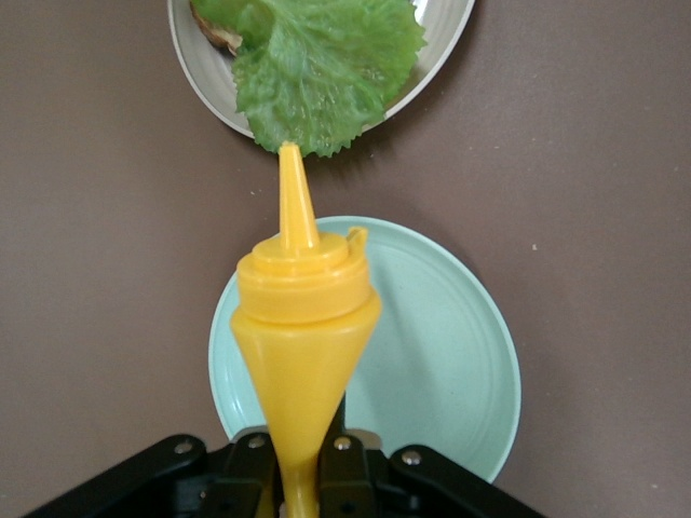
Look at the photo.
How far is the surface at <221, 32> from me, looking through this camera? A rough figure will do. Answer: I'd estimate 10 in.
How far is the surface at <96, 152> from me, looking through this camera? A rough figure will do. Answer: I'd estimate 13 in.
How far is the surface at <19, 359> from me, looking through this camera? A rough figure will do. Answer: I'd estimate 15 in.
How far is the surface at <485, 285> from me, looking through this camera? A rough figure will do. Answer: I'd estimate 10 in.
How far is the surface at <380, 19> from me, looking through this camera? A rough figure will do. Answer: I'd estimate 8 in.
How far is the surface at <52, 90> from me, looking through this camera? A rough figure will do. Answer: I'd estimate 14 in.
